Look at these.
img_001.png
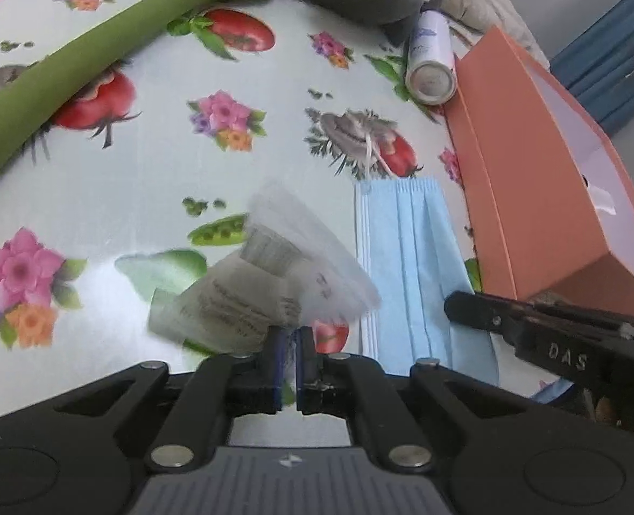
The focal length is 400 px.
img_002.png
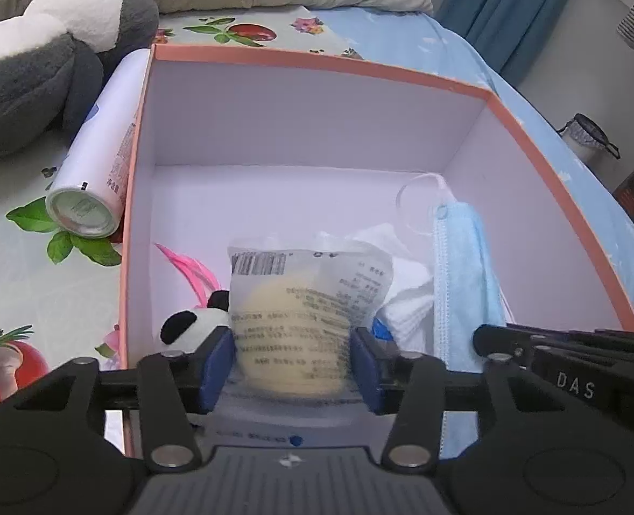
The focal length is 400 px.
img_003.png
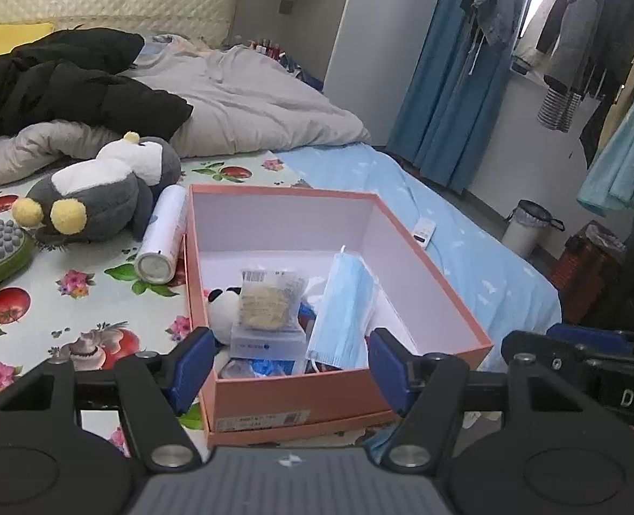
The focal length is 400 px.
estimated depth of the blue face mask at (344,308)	19.5 inches.
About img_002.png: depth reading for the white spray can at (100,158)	9.8 inches.
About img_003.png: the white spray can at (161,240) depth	21.2 inches.
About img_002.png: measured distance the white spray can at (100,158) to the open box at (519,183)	13.4 inches.
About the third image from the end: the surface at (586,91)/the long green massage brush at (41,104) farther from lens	The surface at (586,91).
